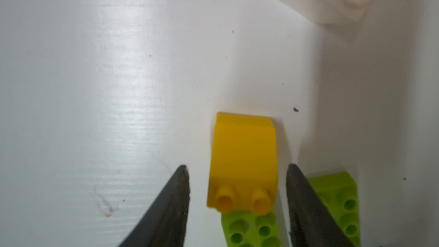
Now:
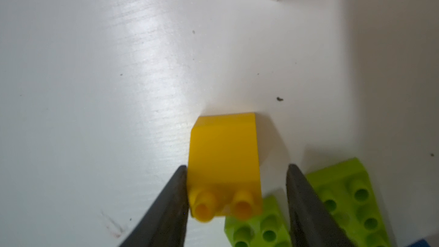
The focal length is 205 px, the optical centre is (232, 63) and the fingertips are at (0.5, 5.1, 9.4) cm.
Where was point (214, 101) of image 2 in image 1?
[233, 100]
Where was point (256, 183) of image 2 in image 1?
[273, 183]
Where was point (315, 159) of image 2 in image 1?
[313, 168]
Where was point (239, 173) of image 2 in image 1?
[257, 172]
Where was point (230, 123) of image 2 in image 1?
[251, 124]
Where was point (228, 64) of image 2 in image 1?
[258, 69]
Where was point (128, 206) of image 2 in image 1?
[125, 187]
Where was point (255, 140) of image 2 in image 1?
[274, 143]
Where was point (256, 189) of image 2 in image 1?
[272, 188]
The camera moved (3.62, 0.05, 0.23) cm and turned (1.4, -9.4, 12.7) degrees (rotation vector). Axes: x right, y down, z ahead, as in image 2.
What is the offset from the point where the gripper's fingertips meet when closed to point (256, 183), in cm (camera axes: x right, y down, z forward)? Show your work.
Same point in image 1: (273, 183)
Lens distortion: small
Without the rotation = (273, 183) rotated by (-1.4, 9.4, -12.7) degrees = (339, 180)
Disparity in x = 339 - 256 = 83 px
Pixels from centre = 339 - 232 = 107 px
Depth = (focal length * move right - pixels from centre * move ahead) / disparity = (205 * 3.62 - 107 * 0.23) / 83 = (742.1 - 24.61) / 83 = 717.49 / 83 = 8.6 cm
Right of the camera ~ 1.0 cm
Down from the camera ~ 4.7 cm
From the fingertips = (right, down, depth) - fingertips = (1.0, 4.7, 8.6) - (0.5, 5.1, 9.4) = (0.5, -0.4, -0.8) cm
Between the fingers? yes
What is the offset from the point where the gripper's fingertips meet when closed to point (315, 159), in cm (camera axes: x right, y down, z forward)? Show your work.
Same point in image 1: (313, 168)
Lens distortion: small
Without the rotation = (313, 168) rotated by (-1.4, 9.4, -12.7) degrees = (381, 158)
Disparity in x = 381 - 315 = 66 px
Pixels from centre = 381 - 232 = 149 px
Depth = (focal length * move right - pixels from centre * move ahead) / disparity = (205 * 3.62 - 149 * 0.23) / 66 = (742.1 - 34.27) / 66 = 707.83 / 66 = 10.7 cm
Right of the camera ~ 4.3 cm
Down from the camera ~ 4.7 cm
From the fingertips = (right, down, depth) - fingertips = (4.3, 4.7, 10.7) - (0.5, 5.1, 9.4) = (3.8, -0.4, 1.3) cm
Between the fingers? maybe
